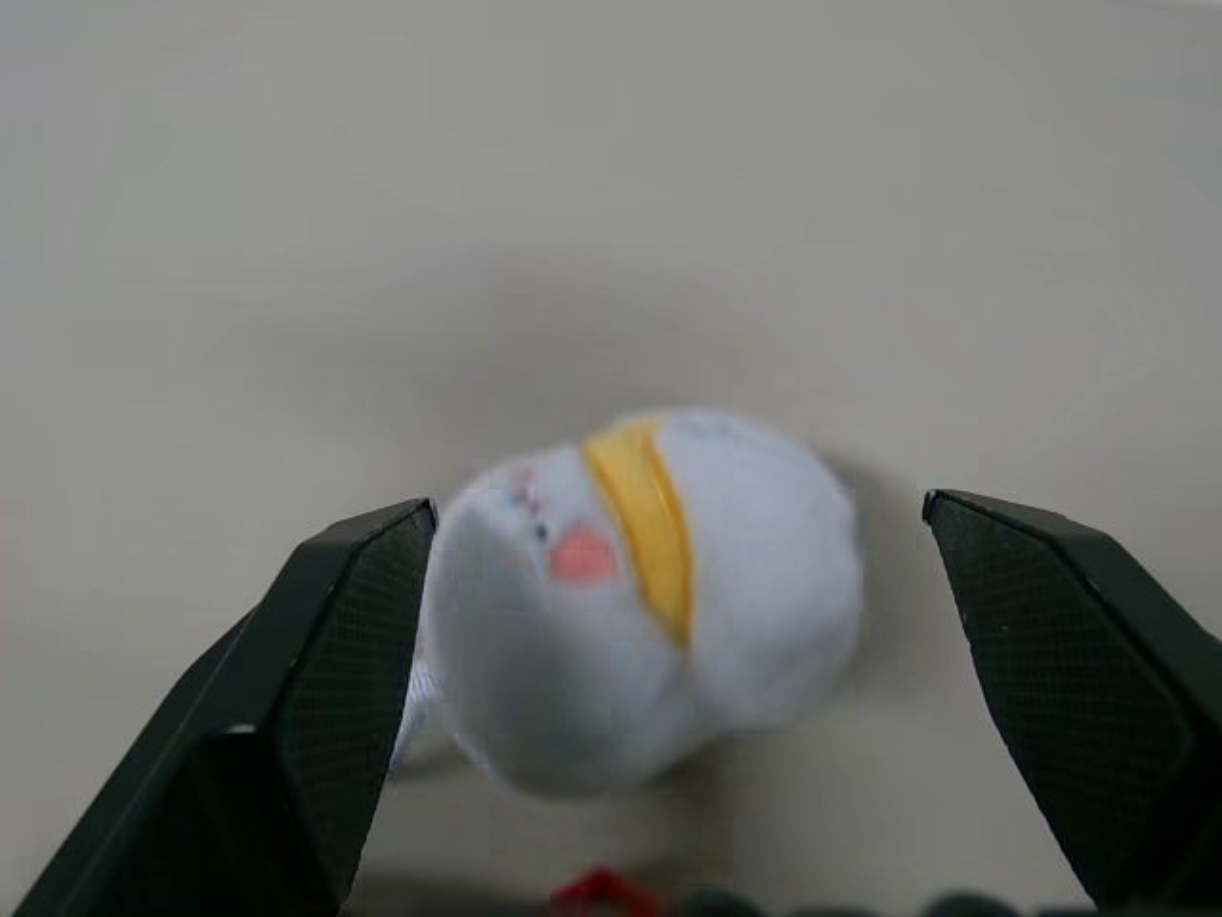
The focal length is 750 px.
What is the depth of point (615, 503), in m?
0.12
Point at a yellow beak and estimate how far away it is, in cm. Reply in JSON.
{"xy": [625, 463], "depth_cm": 12.1}
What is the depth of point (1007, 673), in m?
0.08
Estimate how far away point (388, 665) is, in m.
0.08
